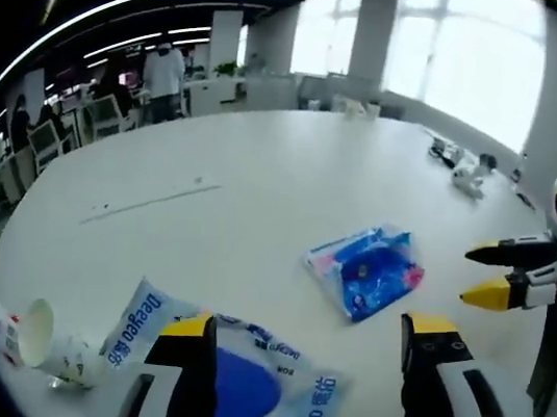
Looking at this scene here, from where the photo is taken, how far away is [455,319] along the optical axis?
18.4 cm

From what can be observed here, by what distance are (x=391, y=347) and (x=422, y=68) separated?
249.2 cm

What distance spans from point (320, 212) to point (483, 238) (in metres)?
0.374

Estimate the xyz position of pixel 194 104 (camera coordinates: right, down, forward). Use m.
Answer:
(-1.109, -1.343, 2.486)

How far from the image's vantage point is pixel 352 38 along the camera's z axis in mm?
2257

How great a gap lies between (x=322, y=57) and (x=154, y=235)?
12.225 ft

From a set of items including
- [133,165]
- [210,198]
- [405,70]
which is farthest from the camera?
[405,70]

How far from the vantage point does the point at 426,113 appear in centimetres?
169.8

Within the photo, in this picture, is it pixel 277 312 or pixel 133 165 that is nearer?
pixel 277 312

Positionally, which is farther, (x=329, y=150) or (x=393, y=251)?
(x=329, y=150)

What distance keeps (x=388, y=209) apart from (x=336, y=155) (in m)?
0.230

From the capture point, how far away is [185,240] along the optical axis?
277mm

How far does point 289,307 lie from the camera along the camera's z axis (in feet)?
0.692

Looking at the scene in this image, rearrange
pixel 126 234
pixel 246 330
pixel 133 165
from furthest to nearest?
1. pixel 133 165
2. pixel 126 234
3. pixel 246 330

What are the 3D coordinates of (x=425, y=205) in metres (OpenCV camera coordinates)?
(0.308, -0.012, 0.394)

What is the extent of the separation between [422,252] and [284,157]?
1.157 feet

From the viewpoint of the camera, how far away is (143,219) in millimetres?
304

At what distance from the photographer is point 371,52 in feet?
6.648

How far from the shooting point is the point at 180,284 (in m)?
0.222

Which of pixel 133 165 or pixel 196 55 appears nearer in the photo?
pixel 133 165

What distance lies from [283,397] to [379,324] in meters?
0.126

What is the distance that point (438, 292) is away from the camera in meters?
0.221

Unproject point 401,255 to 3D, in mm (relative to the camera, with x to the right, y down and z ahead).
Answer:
(161, 60, 254)
